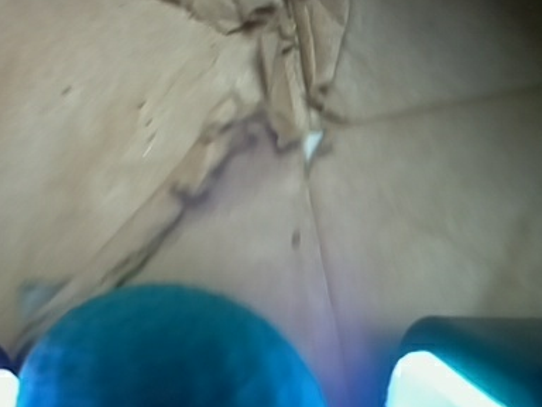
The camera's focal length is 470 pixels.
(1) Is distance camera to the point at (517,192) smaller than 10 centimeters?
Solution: yes
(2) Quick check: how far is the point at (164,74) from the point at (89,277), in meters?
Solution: Around 0.04 meters, point to point.
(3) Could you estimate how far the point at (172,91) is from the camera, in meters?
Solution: That's 0.08 meters.
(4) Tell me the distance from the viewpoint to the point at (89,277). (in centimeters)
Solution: That's 7 centimeters.
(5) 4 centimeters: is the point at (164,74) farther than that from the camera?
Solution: yes
